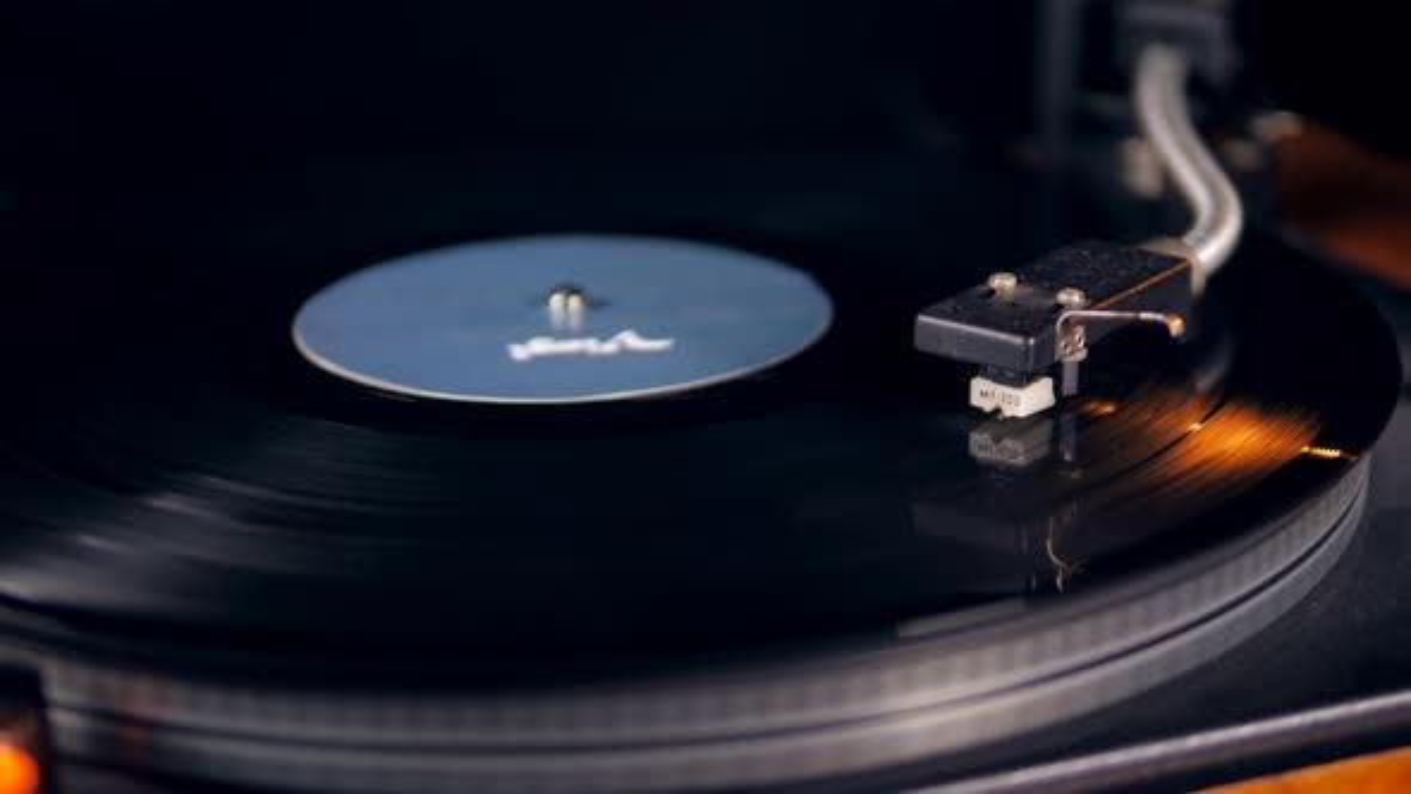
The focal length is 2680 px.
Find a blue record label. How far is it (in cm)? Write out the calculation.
Location: (563, 321)
Endpoints: (295, 331), (831, 307)
Size in the image = sqrt((831 - 295)^2 + (331 - 307)^2) = 537 px
Physical size: about 10.0 cm
Depth = focal length * physical size / size in the image = 2680 * 10.0 / 537 = 49.9 cm
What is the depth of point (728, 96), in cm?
66.7
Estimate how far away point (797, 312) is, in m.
0.501
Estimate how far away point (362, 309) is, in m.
0.506
